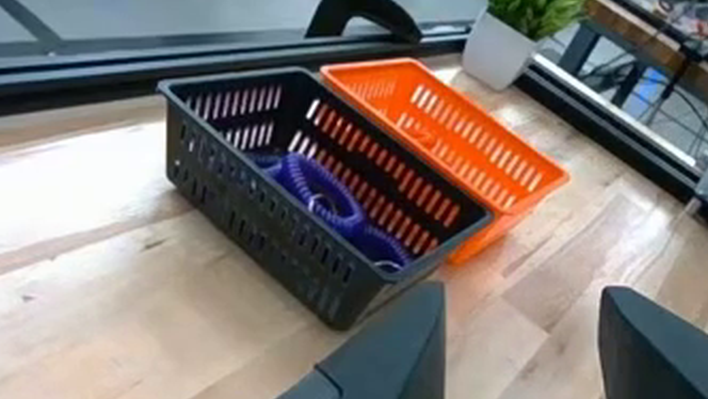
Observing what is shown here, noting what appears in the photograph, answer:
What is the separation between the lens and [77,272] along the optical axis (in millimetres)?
314

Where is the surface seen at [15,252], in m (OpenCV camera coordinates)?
(-0.136, 0.022, 0.310)

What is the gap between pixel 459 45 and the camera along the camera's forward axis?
30.38 inches

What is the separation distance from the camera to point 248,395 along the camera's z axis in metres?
0.291

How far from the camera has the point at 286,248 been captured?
335 mm

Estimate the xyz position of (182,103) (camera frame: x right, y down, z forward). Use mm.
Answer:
(-80, -46, 348)

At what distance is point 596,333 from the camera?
42.3 cm

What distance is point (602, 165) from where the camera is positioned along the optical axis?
68.7cm

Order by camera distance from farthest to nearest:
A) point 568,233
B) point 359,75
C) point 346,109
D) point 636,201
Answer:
point 636,201 → point 568,233 → point 359,75 → point 346,109

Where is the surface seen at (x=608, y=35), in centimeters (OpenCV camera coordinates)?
(53.7, -34.9, 139.4)

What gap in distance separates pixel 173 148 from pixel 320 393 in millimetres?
309

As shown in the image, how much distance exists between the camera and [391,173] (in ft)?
1.347

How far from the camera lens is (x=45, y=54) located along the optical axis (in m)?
0.416

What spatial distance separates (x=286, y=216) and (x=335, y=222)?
51 millimetres

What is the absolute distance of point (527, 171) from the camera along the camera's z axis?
18.78 inches

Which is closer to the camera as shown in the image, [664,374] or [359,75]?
[664,374]

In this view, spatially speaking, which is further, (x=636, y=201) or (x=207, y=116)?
(x=636, y=201)

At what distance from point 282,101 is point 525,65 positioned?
38.8 cm

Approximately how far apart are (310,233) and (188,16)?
2.382 m

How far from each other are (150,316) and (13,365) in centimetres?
5.5

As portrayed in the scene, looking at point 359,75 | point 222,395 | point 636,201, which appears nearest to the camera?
point 222,395

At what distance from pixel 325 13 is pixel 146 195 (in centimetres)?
36.6

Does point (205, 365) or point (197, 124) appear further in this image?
point (197, 124)
